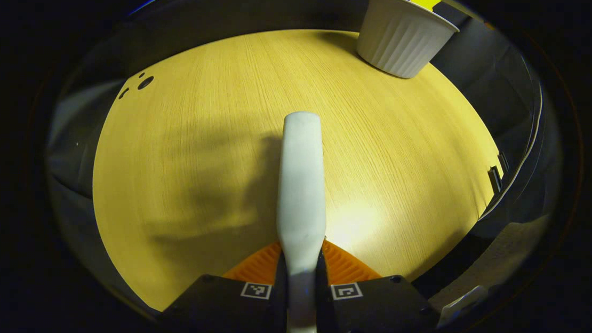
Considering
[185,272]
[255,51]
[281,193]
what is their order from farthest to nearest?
[255,51], [185,272], [281,193]

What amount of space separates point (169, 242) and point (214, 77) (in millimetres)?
320

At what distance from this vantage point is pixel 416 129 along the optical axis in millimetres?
237

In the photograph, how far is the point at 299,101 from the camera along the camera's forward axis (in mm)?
241

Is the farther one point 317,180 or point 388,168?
point 388,168

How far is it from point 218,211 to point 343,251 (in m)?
0.14

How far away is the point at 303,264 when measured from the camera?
0.10m

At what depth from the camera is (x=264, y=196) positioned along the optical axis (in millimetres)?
189

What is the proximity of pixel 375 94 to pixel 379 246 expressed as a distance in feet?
0.92

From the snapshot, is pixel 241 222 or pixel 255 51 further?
pixel 255 51

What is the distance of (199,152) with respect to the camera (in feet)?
0.66

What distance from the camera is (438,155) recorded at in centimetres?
22.2

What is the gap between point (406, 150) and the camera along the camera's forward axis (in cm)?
22.1

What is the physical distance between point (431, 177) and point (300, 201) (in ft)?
0.76

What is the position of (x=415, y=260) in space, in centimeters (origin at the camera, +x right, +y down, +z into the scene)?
(16.7, 15.2, 16.1)

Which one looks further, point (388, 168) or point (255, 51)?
point (255, 51)

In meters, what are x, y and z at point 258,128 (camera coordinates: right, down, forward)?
(-0.050, -0.057, 0.219)

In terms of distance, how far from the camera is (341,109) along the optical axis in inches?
9.45

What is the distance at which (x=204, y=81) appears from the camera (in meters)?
0.25

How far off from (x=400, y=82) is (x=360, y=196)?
12.12 inches

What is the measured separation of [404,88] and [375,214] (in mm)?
308

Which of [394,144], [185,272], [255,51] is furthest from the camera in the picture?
[255,51]

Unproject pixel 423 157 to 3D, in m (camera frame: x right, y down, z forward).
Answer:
(0.205, -0.016, 0.219)
